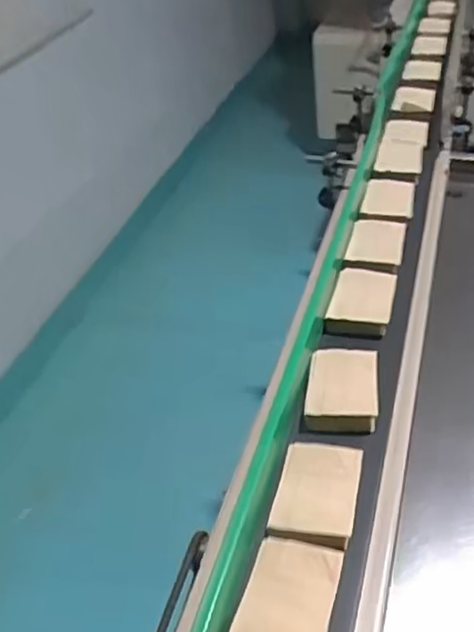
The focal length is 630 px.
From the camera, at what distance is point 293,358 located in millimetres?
712

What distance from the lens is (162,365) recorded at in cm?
234.9

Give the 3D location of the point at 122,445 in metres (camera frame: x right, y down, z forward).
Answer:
(-0.394, 0.472, 2.289)

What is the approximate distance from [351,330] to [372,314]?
0.036m

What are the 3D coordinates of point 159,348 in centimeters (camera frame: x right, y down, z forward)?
(-26.2, 13.5, 235.2)

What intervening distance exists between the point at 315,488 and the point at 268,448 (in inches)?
2.26

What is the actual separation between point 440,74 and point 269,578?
1282mm

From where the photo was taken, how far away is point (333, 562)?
0.494 metres

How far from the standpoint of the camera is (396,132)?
120.9cm

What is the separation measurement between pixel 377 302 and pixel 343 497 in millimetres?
308

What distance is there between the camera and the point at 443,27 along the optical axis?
176.3 centimetres

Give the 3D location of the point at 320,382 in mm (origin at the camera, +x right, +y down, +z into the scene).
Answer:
(91, 75, 677)

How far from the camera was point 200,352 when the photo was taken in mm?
2362

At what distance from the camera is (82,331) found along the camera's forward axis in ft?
7.689

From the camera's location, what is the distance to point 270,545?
1.667 feet

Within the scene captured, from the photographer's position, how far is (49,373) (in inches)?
88.07
